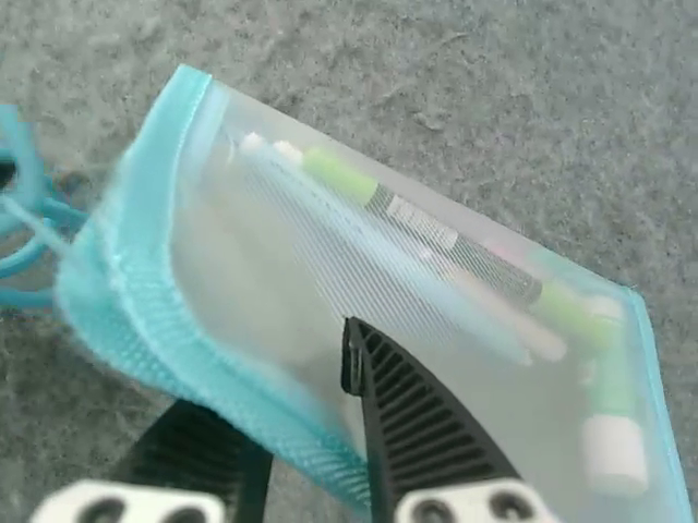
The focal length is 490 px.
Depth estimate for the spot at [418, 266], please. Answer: approximately 0.202 meters
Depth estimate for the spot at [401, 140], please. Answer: approximately 0.237 meters
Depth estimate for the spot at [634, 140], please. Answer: approximately 0.277 meters
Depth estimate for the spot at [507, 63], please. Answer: approximately 0.265 meters
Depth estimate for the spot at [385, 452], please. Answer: approximately 0.089 meters
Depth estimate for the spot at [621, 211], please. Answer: approximately 0.263 meters
